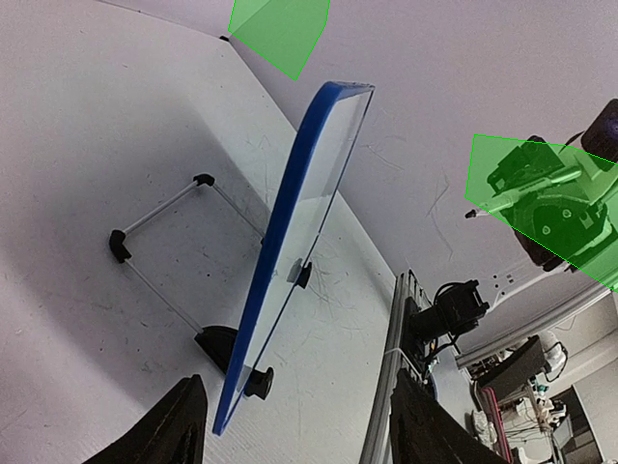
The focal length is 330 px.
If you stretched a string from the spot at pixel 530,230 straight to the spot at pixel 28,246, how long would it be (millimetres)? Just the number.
335
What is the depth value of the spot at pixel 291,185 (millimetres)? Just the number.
93
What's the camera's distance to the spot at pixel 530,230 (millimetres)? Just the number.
188
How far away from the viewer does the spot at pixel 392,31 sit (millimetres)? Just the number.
631
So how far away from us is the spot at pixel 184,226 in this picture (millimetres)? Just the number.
295
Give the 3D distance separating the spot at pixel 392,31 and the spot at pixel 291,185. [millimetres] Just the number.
716
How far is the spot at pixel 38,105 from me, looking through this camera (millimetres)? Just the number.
209
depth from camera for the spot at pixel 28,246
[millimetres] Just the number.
162
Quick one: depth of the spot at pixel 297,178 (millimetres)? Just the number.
92
